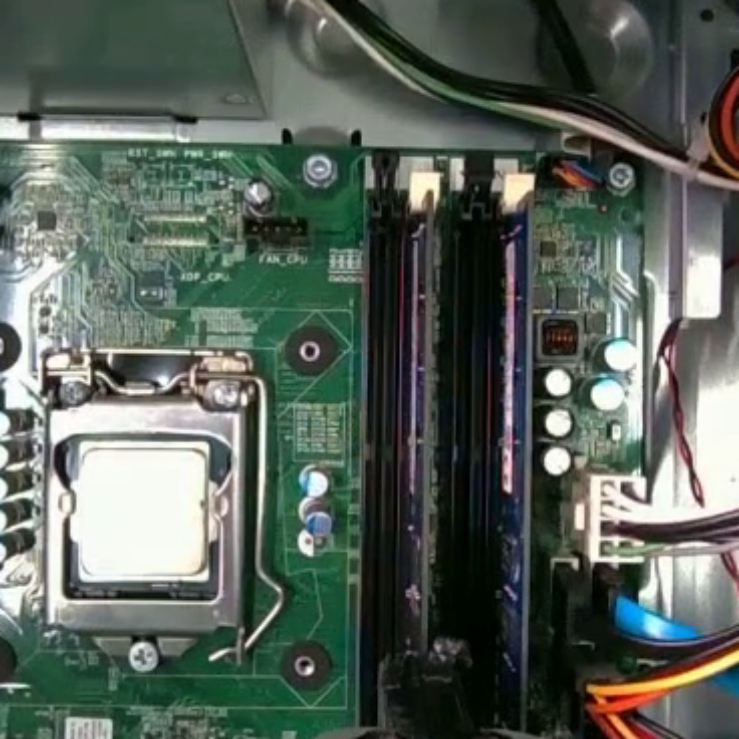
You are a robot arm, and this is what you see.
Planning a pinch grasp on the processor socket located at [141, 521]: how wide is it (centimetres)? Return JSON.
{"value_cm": 4.9}
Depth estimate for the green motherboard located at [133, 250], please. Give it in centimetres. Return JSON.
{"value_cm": 19.1}
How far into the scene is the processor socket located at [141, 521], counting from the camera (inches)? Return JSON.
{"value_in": 7.2}
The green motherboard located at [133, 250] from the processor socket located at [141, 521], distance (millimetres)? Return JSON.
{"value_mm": 64}
